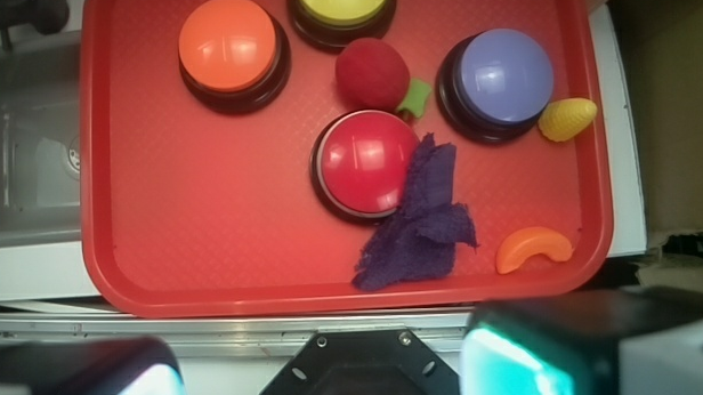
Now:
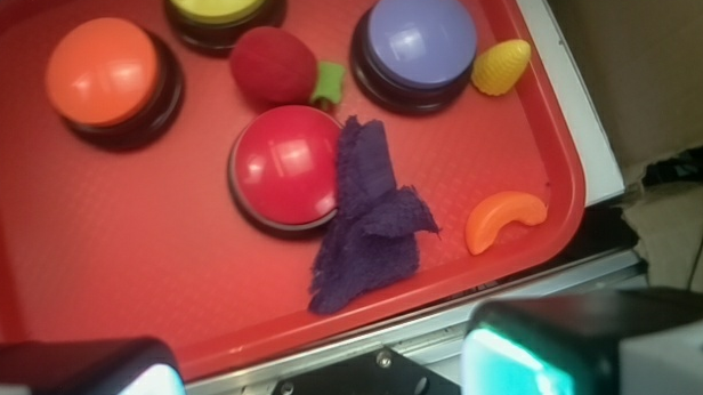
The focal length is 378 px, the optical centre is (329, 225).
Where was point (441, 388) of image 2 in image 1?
[444, 373]
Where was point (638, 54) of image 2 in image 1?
[689, 136]
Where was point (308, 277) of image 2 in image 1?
[357, 257]
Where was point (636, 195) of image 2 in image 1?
[653, 258]
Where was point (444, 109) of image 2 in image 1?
[507, 143]
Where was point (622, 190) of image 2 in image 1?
[643, 250]
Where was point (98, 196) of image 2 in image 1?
[198, 147]
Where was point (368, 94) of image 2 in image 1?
[444, 114]
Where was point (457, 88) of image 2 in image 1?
[523, 128]
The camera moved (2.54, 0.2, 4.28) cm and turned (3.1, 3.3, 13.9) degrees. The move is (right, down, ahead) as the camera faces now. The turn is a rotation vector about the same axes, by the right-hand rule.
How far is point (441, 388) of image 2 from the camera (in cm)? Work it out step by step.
Same point in image 1: (444, 373)
Lens distortion: small
Corrected for the turn = (444, 373) rotated by (-3.1, -3.3, -13.9) degrees = (457, 364)
Disparity in y = 364 - 388 = -24 px
Pixels from centre = 364 - 225 = 139 px
Depth = (focal length · move down - pixels from centre · move ahead) / disparity = (378 · 0.2 - 139 · 4.28) / (-24) = (75.6 - 594.92) / (-24) = -519.32 / (-24) = 21.6 cm
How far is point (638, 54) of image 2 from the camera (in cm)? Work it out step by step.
Same point in image 1: (689, 136)
Lens distortion: too large to triangulate
Depth ≈ 24.7 cm
